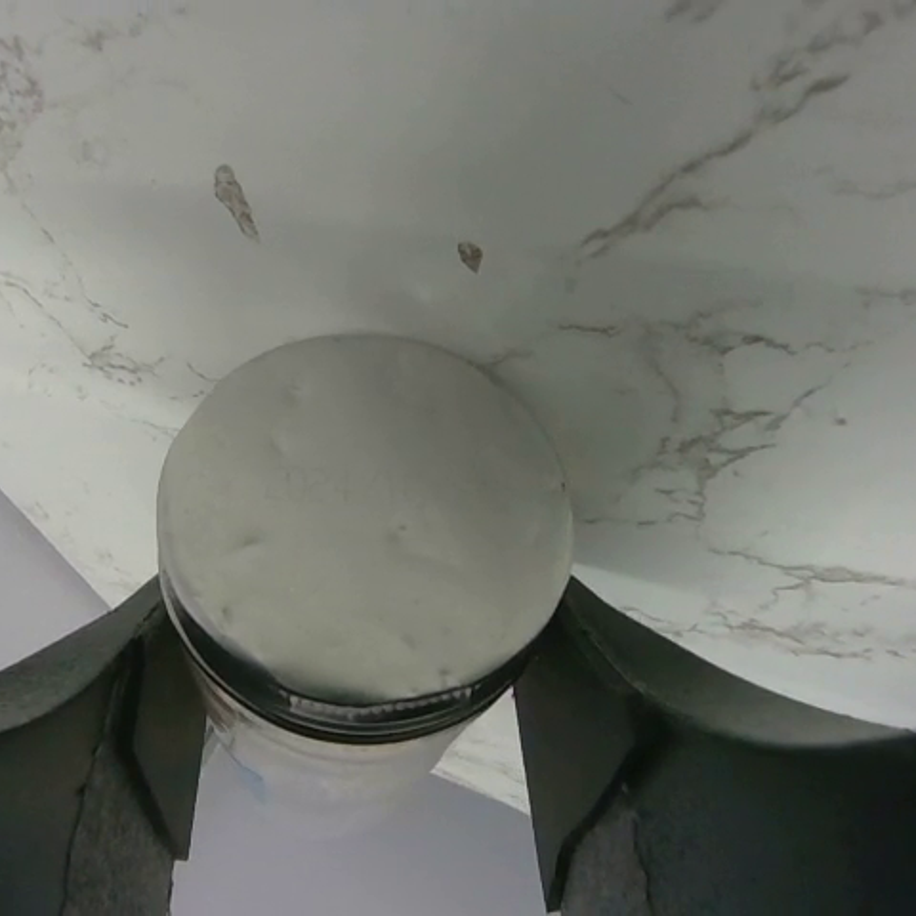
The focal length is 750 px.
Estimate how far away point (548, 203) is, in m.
0.09
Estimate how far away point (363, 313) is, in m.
0.12
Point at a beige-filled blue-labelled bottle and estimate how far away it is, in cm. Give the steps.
Pixel: (369, 529)
Opposite edges: (192, 416), (493, 701)
Size in pixels = sqrt((493 - 192)^2 + (701 - 416)^2) = 415 px
True size ≈ 5.7 cm
Depth = focal length * true size / size in pixels = 750 * 5.7 / 415 = 10.3 cm
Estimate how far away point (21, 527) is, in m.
0.32
